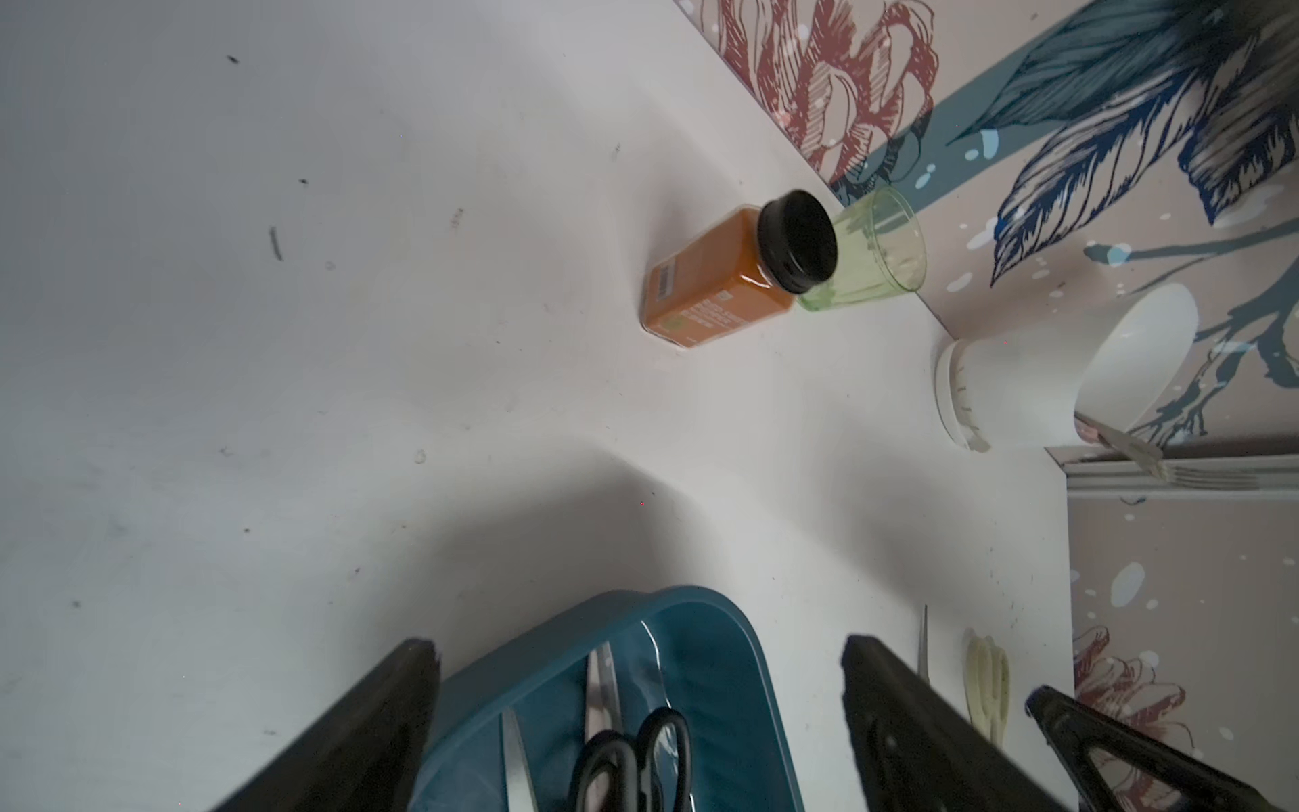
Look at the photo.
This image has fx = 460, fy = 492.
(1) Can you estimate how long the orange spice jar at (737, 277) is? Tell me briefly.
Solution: I'd guess 0.109 m.
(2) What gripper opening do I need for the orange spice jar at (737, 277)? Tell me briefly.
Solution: Just about 0.052 m.
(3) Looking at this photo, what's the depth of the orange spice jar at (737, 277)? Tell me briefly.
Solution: Roughly 0.218 m from the viewpoint.
